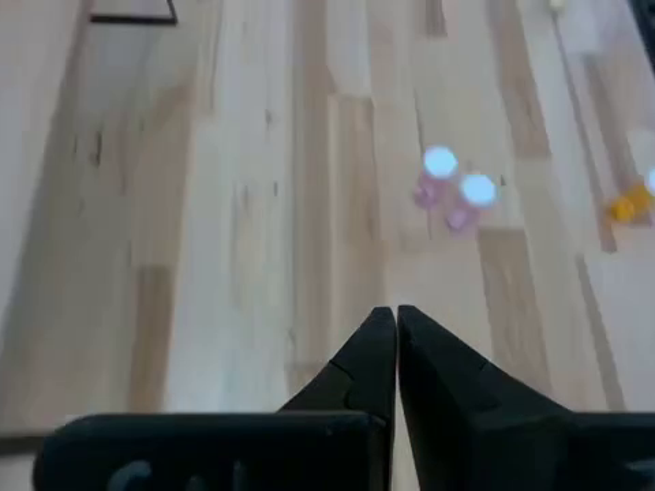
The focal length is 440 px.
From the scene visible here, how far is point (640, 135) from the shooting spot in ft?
1.44

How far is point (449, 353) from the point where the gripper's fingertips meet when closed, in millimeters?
33

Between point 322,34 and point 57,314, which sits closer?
point 57,314

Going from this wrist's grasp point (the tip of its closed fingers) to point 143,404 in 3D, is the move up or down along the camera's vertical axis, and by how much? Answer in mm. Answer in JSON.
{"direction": "down", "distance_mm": 99}

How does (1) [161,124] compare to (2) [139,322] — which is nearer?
(2) [139,322]

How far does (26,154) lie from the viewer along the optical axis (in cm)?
24.4

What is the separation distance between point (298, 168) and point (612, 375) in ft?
1.07

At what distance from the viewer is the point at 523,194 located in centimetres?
41.1

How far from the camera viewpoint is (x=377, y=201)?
40.4 cm

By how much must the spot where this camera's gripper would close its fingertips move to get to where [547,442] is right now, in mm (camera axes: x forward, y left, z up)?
(-71, -3, 3)

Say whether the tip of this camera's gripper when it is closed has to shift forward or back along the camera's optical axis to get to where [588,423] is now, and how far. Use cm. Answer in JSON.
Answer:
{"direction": "back", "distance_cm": 7.5}

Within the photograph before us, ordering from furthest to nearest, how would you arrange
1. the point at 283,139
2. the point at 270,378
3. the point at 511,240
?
the point at 283,139
the point at 511,240
the point at 270,378

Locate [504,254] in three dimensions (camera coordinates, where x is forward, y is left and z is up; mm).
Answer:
(388, -159, -8)

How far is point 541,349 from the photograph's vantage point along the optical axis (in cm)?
35.8

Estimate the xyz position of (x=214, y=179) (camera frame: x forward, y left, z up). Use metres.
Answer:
(0.408, 0.101, 0.060)

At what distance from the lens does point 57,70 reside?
26.4 centimetres

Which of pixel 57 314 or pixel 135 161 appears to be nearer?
pixel 57 314

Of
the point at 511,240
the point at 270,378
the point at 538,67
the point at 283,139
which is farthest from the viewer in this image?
the point at 538,67

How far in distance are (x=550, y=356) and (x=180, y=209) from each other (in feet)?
1.12

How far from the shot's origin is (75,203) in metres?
0.40

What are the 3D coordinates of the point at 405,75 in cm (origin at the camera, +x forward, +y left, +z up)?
(45.7, -8.2, 17.7)

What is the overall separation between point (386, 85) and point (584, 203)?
0.748ft

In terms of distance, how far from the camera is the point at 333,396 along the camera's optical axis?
0.205ft

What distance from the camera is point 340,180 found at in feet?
1.35

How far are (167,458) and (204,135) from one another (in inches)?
16.48

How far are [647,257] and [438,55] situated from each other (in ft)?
0.95

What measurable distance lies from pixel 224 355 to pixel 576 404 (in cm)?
28.5
